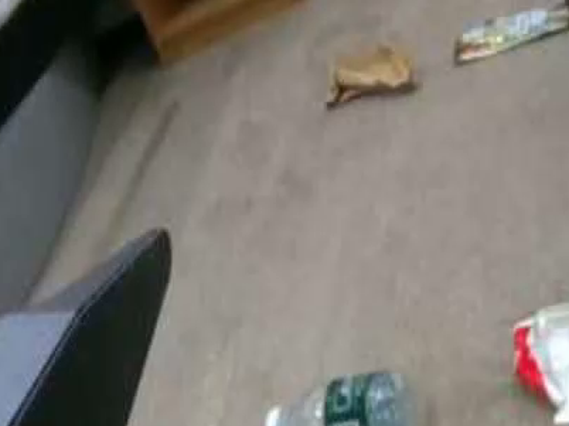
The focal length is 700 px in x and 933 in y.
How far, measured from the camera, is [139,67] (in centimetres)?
196.2

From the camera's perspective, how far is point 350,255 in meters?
0.953

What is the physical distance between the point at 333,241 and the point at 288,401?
22.4 cm

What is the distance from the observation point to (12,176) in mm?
1395

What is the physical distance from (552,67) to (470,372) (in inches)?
18.01

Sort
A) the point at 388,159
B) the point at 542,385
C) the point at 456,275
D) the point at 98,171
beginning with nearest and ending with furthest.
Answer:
1. the point at 542,385
2. the point at 456,275
3. the point at 388,159
4. the point at 98,171

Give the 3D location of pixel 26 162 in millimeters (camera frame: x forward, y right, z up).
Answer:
(1441, -490, 77)

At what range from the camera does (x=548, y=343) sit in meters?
0.633

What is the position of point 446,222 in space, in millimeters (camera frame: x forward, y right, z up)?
(894, 213, -10)

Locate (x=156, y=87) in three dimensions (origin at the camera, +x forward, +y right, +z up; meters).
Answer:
(1.793, -0.309, 0.237)

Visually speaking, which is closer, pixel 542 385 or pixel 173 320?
pixel 542 385

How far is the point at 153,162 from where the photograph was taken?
4.891 feet

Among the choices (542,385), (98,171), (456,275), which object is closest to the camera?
(542,385)

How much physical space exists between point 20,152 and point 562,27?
3.351 feet

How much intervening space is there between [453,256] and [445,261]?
1.1 centimetres

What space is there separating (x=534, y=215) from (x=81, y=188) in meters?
1.056

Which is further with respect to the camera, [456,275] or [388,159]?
[388,159]

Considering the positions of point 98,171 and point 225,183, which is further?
point 98,171

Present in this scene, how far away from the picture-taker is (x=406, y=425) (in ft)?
2.248

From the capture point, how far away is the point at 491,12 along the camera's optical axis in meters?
1.208

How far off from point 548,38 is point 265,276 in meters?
0.525

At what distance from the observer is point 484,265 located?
80.7 centimetres

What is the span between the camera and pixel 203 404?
0.906 m
